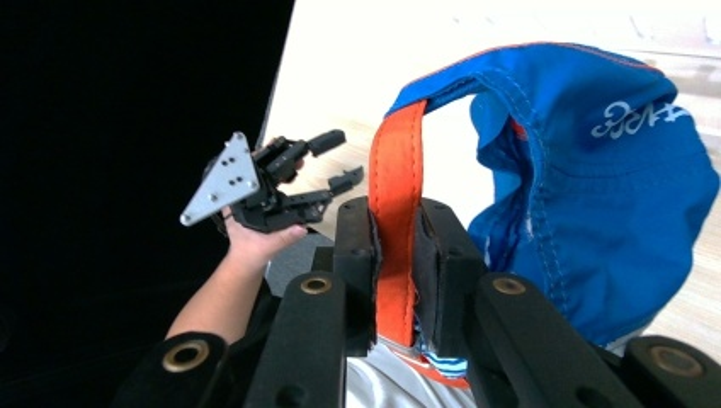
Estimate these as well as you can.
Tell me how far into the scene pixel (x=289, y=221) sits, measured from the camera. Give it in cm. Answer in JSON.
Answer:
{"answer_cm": 36.0}
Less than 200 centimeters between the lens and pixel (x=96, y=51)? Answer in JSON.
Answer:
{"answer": true}
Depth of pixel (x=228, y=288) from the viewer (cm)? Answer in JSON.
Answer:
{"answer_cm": 41.2}
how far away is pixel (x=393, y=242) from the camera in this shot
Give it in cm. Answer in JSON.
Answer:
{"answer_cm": 11.0}
